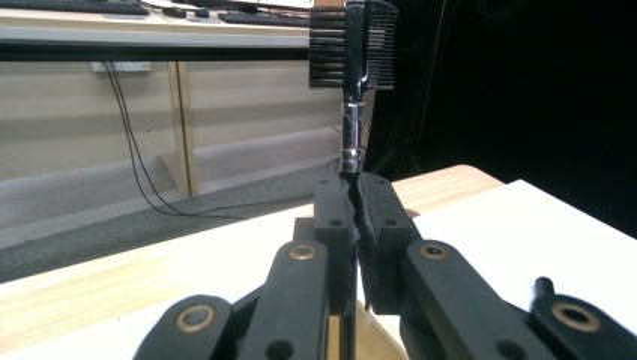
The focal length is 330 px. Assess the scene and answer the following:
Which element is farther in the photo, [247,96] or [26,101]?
[247,96]

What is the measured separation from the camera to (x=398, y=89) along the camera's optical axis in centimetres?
131.4

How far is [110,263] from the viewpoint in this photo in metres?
0.329

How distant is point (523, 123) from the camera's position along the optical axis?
103.6 cm

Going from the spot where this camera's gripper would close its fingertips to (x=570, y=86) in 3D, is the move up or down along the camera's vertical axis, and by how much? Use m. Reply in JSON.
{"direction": "up", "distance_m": 0.269}

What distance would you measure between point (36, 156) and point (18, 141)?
0.211ft

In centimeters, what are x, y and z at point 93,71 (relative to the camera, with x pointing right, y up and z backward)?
(-72.0, 34.9, -103.4)

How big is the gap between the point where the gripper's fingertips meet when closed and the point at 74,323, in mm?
290

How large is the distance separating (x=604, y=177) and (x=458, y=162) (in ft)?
1.625

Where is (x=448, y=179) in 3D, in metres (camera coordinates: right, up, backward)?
(0.227, 0.002, -0.571)

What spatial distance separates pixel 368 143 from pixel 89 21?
3.472ft

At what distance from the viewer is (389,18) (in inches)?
4.12

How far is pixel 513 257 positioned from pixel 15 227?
5.212 feet

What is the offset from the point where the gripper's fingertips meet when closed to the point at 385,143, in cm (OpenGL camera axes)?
(28.4, 17.1, -133.5)

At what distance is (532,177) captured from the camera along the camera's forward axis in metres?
1.040

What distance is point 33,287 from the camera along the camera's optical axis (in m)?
0.296

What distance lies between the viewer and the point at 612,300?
0.341m

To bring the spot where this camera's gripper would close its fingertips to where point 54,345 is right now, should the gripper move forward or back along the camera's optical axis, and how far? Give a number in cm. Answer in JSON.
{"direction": "forward", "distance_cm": 12.1}

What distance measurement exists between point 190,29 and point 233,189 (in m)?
0.747

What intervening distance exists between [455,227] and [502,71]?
896 mm

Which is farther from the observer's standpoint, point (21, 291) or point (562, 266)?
point (562, 266)

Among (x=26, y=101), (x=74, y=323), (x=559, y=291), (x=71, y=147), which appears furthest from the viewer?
(x=71, y=147)

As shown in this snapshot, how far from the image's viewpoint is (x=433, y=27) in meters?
1.226

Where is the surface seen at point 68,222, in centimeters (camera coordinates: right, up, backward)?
(-97.8, -16.6, -126.1)

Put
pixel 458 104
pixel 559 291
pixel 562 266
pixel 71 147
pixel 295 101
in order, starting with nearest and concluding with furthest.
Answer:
pixel 559 291 < pixel 562 266 < pixel 71 147 < pixel 458 104 < pixel 295 101

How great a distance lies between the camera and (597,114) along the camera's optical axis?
85.1cm

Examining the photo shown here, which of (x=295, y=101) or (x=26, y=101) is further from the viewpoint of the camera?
(x=295, y=101)
